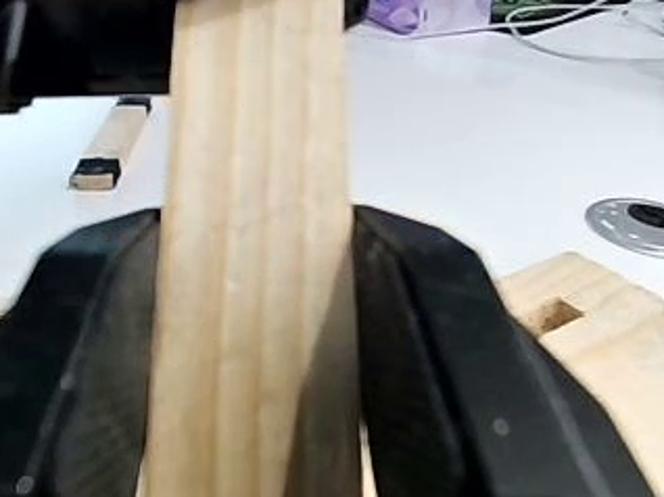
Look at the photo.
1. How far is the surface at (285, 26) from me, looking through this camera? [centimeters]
9.6
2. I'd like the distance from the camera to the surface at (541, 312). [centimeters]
25.4
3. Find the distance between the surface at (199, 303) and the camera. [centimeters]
8.6
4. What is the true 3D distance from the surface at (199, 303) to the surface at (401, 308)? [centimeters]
2.9
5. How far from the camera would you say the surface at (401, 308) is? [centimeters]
7.3
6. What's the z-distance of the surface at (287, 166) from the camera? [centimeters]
9.1
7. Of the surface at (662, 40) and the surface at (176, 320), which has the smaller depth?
surface at (176, 320)
